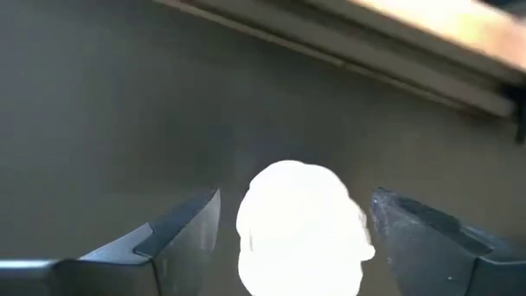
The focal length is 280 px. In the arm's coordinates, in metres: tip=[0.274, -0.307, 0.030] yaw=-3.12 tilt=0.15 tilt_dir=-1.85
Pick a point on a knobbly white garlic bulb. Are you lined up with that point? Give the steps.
Knobbly white garlic bulb: pixel (302, 233)
Going straight down, the gripper lands at: (303, 202)
Error right in the image ≈ -0.001 m
Error up in the image ≈ -0.008 m
Image right, in the arm's axes = (cos(yaw), sin(yaw)) = (cos(-3.12), sin(-3.12)) = (-1.000, -0.022)
Image up, in the arm's axes = (-sin(yaw), cos(yaw)) = (0.022, -1.000)
Move = error right × image right + error up × image up = -0.001 × (-1.000, -0.022) + (-0.008) × (0.022, -1.000) = (0.001, 0.008) m
Goal = tip + move = (0.274, -0.307) + (0.001, 0.008) = (0.275, -0.299) m
Length of the move = √(0.001² + 0.008²) = 0.008 m
Lined up (within 0.02 m)? 0.008 < 0.02, so yes
